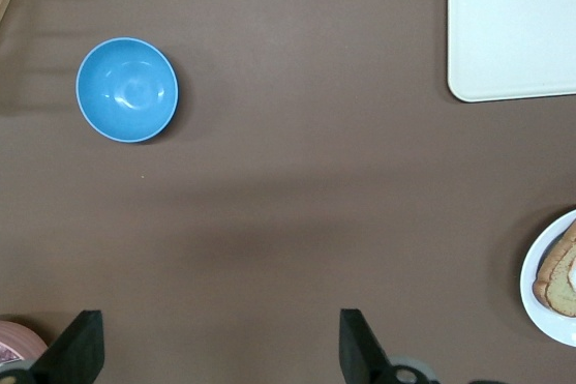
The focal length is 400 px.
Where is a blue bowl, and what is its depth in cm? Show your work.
Position in the image: (126, 88)
Edges: (127, 37), (127, 142)
Size in pixels = 142 - 37 = 105 px
Real size ~ 13.7 cm
Depth = focal length * real size / size in pixels = 400 * 13.7 / 105 = 52.2 cm
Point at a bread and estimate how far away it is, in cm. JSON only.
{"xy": [553, 288], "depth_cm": 56.4}
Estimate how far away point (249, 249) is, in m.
0.606
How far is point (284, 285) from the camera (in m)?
0.614
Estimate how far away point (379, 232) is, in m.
0.595
